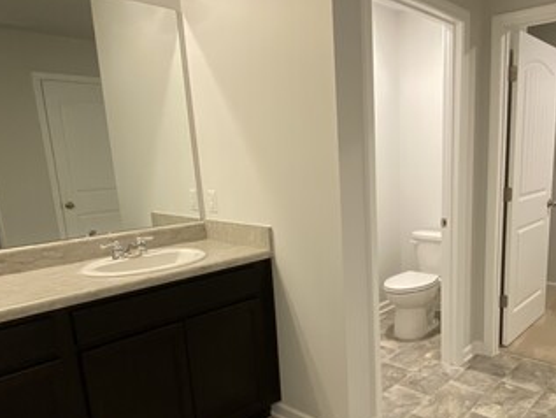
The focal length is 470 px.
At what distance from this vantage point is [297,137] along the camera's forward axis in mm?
2024

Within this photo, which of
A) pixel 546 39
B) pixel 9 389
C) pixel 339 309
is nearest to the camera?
pixel 9 389

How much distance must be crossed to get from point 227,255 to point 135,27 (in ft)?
3.89

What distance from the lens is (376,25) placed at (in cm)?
343

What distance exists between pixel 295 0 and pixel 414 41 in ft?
6.08

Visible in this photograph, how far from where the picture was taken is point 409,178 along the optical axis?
3.62m

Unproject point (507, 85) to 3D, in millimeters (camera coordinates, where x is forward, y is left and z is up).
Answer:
(2557, -1344, 719)

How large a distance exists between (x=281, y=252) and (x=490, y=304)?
1.44 metres

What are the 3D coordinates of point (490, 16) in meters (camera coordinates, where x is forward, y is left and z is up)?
(2.55, -1.22, 1.09)

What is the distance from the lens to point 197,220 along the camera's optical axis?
8.70ft

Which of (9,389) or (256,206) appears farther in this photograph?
(256,206)

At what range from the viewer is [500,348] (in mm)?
2756

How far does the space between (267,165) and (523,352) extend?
2.04 metres

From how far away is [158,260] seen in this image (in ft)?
7.55

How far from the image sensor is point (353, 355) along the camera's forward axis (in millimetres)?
1989

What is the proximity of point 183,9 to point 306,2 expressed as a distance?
2.93 feet

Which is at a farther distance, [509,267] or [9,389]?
[509,267]

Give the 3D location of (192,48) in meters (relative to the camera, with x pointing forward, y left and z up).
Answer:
(2.55, 0.38, 0.78)

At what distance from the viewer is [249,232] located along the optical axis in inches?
92.7

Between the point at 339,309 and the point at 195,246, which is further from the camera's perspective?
the point at 195,246

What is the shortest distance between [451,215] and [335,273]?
0.98m

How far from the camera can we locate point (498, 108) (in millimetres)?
2539

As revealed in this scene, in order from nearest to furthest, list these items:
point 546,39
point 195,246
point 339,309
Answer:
point 339,309 → point 195,246 → point 546,39
